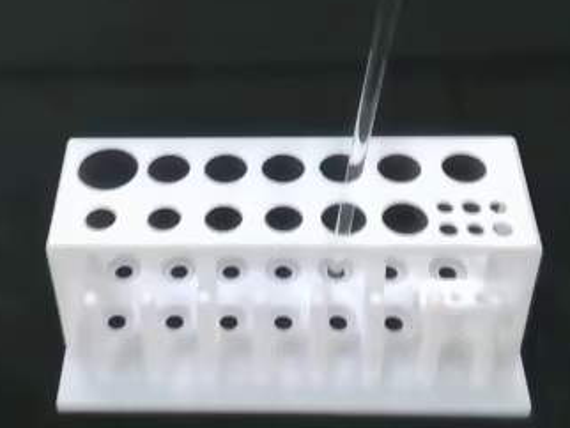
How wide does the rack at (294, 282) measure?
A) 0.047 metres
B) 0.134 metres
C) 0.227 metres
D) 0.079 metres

B)

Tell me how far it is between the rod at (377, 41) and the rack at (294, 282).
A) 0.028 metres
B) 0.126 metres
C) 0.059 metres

B)

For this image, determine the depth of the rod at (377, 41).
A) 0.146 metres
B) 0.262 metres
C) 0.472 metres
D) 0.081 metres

C)

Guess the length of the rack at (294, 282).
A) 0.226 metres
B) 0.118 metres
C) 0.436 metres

A)

